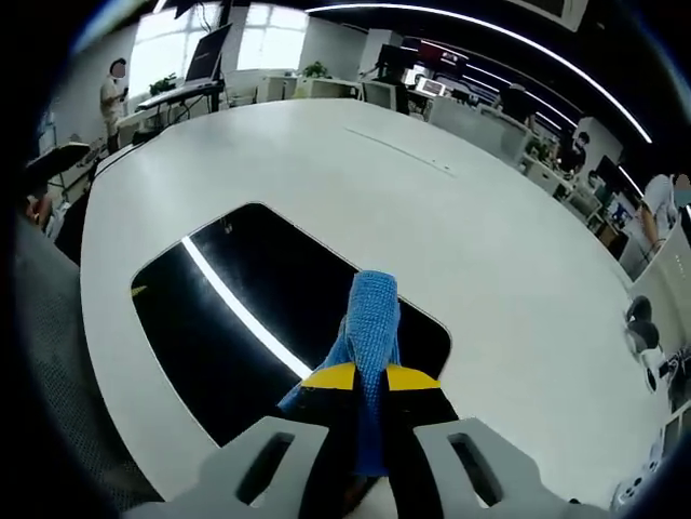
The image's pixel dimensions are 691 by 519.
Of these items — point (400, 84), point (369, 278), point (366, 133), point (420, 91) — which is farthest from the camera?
point (420, 91)

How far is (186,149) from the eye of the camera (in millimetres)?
302

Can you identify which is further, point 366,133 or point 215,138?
point 366,133

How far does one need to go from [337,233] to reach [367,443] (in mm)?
176

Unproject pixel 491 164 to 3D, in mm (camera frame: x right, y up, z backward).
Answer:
(462, 339, -636)

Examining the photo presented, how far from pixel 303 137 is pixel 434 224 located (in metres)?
0.31

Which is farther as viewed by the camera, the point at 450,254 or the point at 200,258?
the point at 450,254

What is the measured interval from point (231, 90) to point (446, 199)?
515.9 centimetres

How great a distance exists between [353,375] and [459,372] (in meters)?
0.10

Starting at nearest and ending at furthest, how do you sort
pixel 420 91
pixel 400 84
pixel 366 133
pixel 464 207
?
pixel 464 207 < pixel 366 133 < pixel 400 84 < pixel 420 91

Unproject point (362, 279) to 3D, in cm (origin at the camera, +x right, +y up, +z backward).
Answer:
(0.2, -0.9, -12.4)

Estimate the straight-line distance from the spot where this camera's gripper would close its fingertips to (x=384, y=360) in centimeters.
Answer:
2.8

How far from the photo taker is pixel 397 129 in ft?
2.02

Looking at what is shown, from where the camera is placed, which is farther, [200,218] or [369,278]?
[200,218]

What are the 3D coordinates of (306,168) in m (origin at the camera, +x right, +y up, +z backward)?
(-0.073, 0.134, -0.297)

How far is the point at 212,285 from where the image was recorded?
141 mm

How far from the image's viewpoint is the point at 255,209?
20.8cm

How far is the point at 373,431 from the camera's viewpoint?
76mm

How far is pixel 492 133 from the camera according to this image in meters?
0.90

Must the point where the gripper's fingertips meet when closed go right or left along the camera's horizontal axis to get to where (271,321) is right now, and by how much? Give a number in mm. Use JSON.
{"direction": "left", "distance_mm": 67}

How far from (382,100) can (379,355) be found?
213.5 cm

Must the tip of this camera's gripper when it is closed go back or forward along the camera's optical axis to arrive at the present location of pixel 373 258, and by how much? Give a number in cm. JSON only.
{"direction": "forward", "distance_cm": 7.1}

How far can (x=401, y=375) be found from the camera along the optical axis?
8.7 centimetres

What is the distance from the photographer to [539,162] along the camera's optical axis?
1.89 meters

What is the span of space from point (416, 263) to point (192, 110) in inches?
136.45

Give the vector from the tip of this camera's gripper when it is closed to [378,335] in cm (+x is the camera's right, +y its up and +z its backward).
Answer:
(-0.1, 2.0, 2.1)

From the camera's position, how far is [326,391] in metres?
0.07
